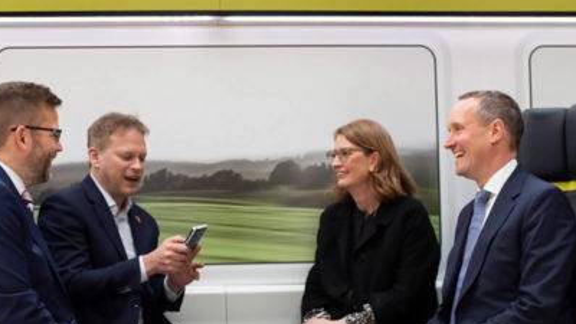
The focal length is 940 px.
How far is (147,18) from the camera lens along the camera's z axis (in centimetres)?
395

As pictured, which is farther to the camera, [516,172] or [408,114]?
[408,114]

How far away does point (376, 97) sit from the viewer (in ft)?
13.8

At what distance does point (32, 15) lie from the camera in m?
3.85

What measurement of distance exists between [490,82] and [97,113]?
68.5 inches

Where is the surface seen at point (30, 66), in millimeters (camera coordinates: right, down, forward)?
(-1100, -407, 4003)

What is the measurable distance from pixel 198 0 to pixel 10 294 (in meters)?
1.63

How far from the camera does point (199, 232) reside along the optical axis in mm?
3454

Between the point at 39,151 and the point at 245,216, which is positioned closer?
the point at 39,151

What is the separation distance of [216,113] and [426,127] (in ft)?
3.07

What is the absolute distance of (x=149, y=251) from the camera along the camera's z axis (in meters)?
3.72

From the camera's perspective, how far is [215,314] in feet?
13.0

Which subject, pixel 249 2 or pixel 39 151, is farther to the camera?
pixel 249 2

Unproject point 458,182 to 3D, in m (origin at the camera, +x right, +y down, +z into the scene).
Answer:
(0.76, 0.09, 4.22)

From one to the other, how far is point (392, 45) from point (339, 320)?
1.29m

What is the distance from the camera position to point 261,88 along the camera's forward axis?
4.13 meters

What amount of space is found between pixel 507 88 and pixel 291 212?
1.11m

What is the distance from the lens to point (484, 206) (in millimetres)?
3422

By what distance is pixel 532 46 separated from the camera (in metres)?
4.29

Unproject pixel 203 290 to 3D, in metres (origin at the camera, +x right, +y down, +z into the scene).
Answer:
(-0.36, 0.55, 4.00)

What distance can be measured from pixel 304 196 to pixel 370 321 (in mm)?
775
